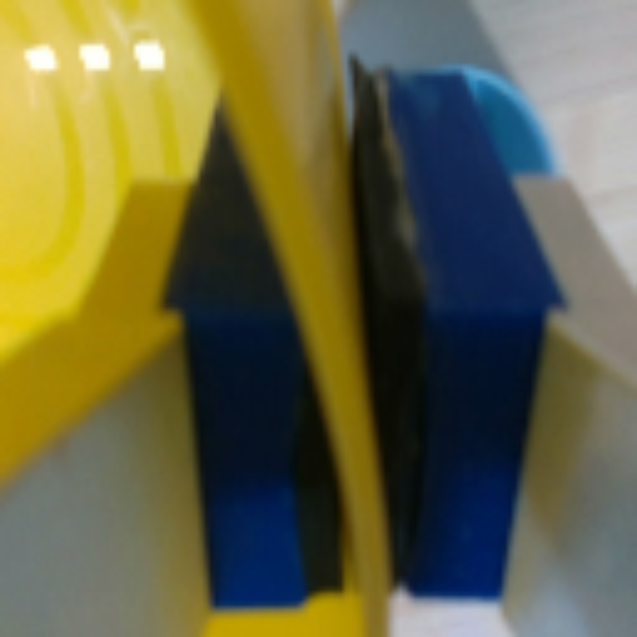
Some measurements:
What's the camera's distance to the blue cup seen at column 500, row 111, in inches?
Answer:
Somewhere near 8.4 in.
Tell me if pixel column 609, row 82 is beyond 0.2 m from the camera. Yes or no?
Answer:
Yes.
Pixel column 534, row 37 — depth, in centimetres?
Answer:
28.6 cm or so.
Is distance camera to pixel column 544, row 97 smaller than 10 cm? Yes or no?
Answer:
No.
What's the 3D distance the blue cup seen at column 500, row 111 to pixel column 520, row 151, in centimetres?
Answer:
Around 1.5 cm.
